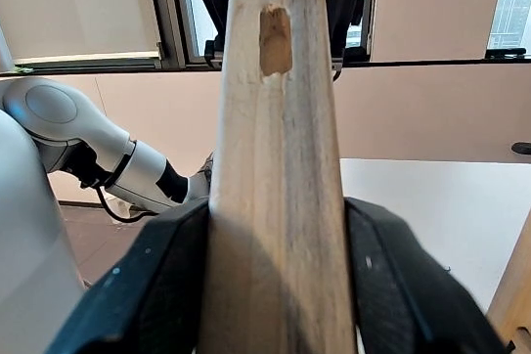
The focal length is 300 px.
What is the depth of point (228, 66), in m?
0.112
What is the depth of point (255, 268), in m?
0.081
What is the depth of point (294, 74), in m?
0.108
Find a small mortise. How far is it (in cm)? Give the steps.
Pixel: (273, 39)
Edges: (259, 41), (290, 41)
Apparent size = 290 - 259 = 31 px
Real size ~ 1.2 cm
Depth = focal length * real size / apparent size = 300 * 1.2 / 31 = 11.6 cm
